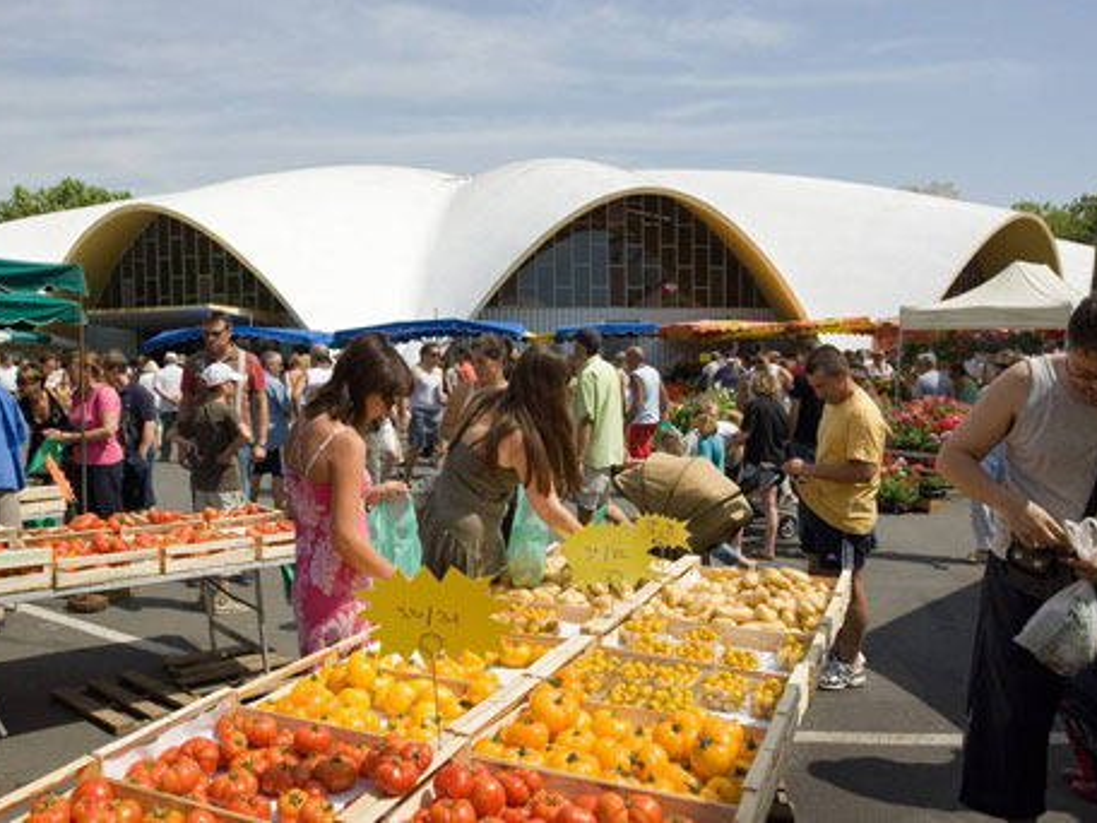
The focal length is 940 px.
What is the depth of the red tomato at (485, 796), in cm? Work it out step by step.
Endpoints: (487, 774), (487, 816)
Physical size ≈ 9.6 cm
Size in the image = 816 - 774 = 42 px
Distance from the camera = focal length * physical size / size in the image = 940 * 9.6 / 42 = 214.9 cm
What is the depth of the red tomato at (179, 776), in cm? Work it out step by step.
Endpoints: (162, 776), (202, 776)
Physical size ≈ 9.3 cm
Size in the image = 202 - 162 = 40 px
Distance from the camera = focal length * physical size / size in the image = 940 * 9.3 / 40 = 218.6 cm
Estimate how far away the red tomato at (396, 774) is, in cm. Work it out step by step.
Endpoints: (372, 775), (419, 775)
Physical size ≈ 10.8 cm
Size in the image = 419 - 372 = 47 px
Distance from the camera = focal length * physical size / size in the image = 940 * 10.8 / 47 = 216.0 cm
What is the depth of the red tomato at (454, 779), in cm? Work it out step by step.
Endpoints: (433, 781), (474, 781)
Physical size ≈ 9.6 cm
Size in the image = 474 - 433 = 41 px
Distance from the camera = focal length * physical size / size in the image = 940 * 9.6 / 41 = 220.1 cm
